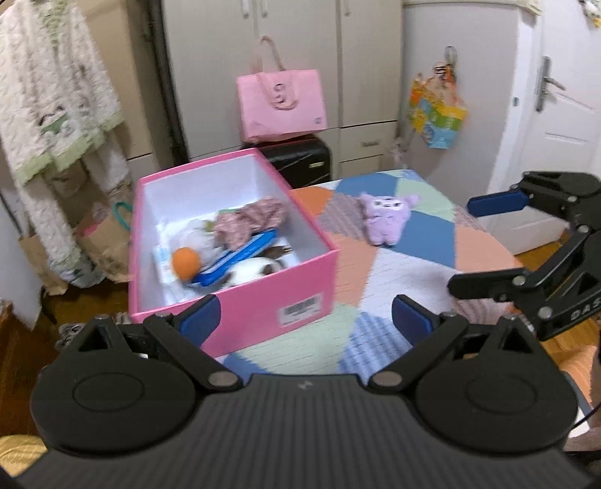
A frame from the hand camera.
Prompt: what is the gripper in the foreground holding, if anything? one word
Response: nothing

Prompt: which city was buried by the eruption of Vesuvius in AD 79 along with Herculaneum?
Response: Pompeii was buried along with Herculaneum.

Prompt: Tell which is farther away: the patchwork quilt at (375,263) or the pink box at (262,301).
Response: The patchwork quilt

Prompt: Would you say the wardrobe at (300,56) sits under 200 centimetres away from the camera? Write 1 for yes and 0 for no.
Response: 1

Prompt: What's the camera's distance to the orange ball at (185,263) (cm)? A rough figure will do. Don't use digits.
Response: Thirty-two centimetres

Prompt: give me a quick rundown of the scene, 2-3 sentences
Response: It's an indoor room with a patchwork-covered surface holding an open box of mixed items and a small purple plush toy. Behind it are pale cabinets, a pink bag on top of a black case, and a white door on the right. Clothes hang on the left, and black gripper parts with blue pads are in the foreground.

Prompt: Which is farther out, the surface at (307,158) or the purple plush at (384,218)?
Response: The surface at (307,158)

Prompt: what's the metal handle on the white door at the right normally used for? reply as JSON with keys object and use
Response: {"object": "door handle", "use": "opening and closing the door"}

